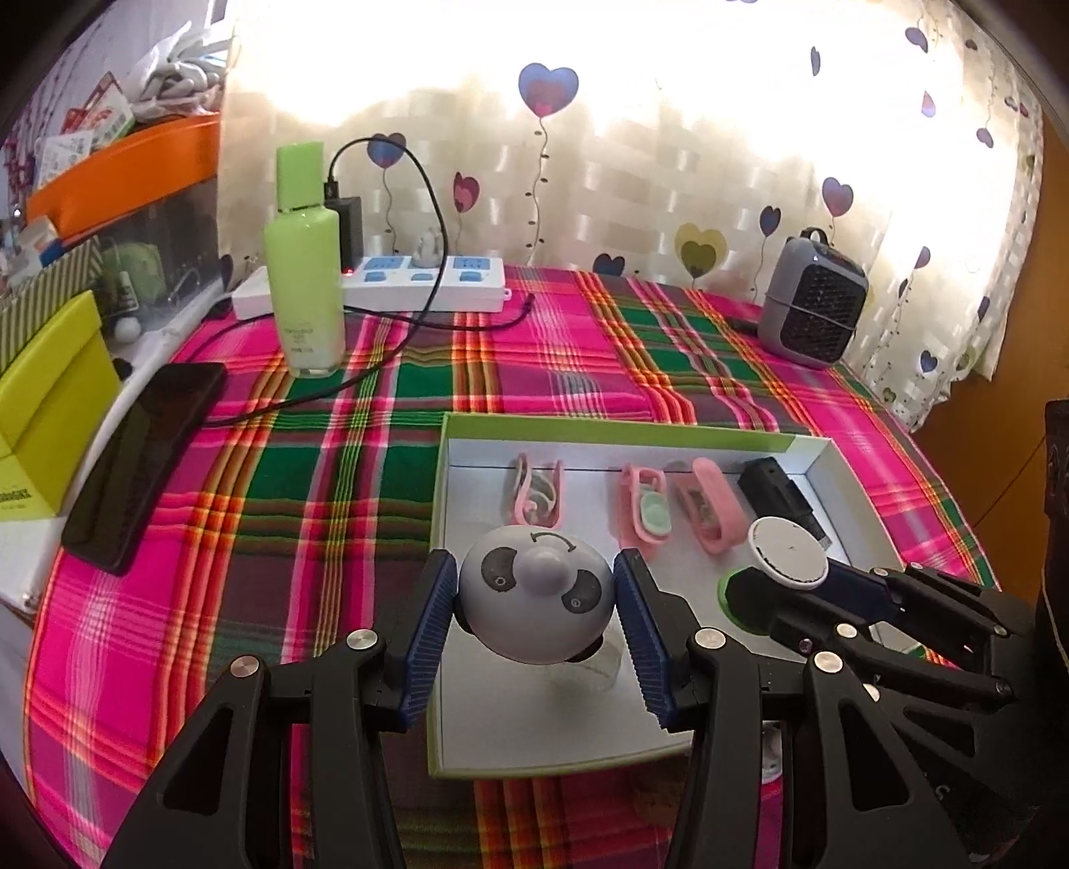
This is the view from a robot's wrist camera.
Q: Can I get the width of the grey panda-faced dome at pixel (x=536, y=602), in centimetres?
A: 4.4 cm
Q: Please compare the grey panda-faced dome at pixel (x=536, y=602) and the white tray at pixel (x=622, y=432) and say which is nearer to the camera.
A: the grey panda-faced dome
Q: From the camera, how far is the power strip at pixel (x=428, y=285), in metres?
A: 0.307 m
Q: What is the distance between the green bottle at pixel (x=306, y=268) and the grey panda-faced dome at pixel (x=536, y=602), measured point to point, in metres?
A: 0.218 m
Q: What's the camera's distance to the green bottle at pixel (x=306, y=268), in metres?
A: 0.195 m
